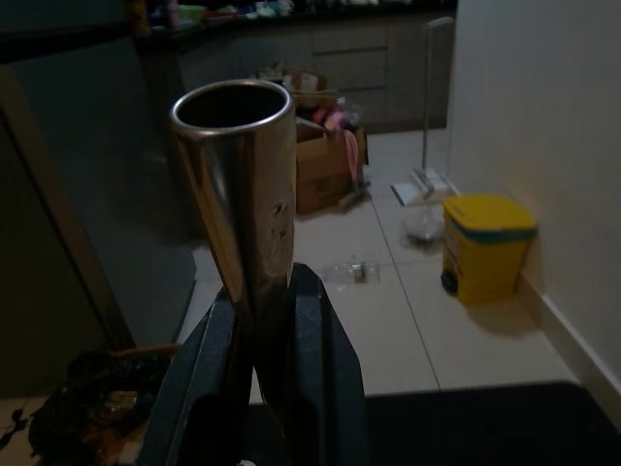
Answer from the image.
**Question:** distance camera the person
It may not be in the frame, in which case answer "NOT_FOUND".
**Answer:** NOT_FOUND

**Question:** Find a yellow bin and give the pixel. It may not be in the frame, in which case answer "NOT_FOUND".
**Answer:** <485, 244>

